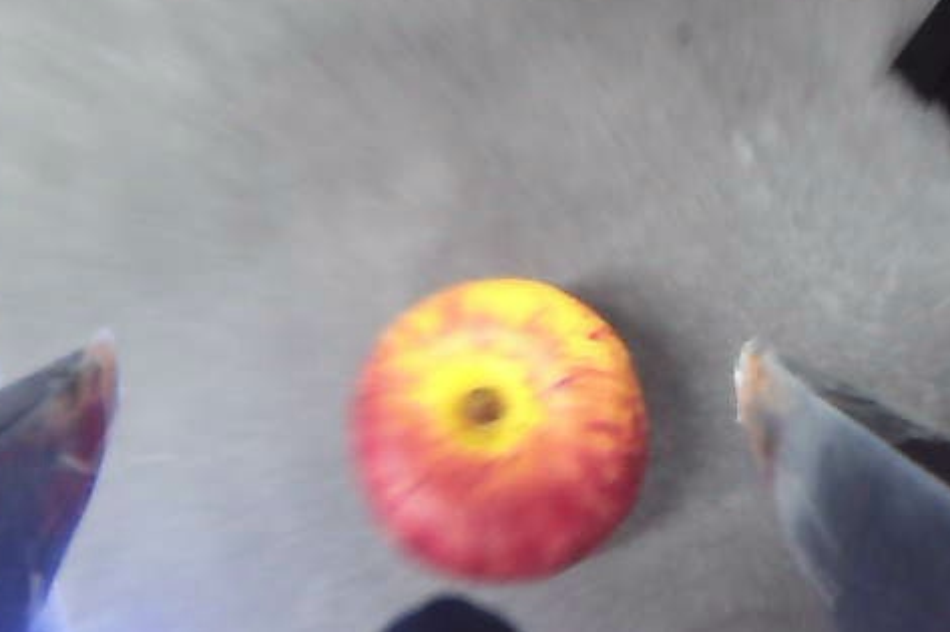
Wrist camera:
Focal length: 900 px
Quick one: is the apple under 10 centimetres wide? yep
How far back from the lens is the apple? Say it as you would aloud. nineteen centimetres
